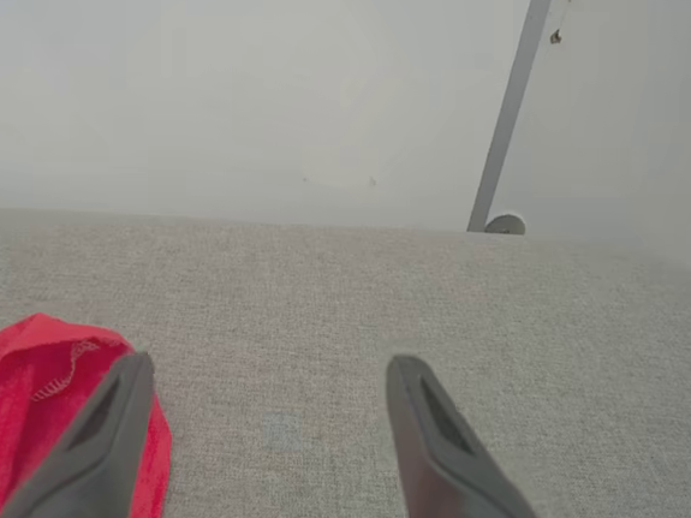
camera range to the pale wall seen at (96, 15) = 18.8 inches
the spot at (532, 350) z distance from camera = 12.2 inches
the spot at (341, 3) distance from viewpoint = 19.8 inches
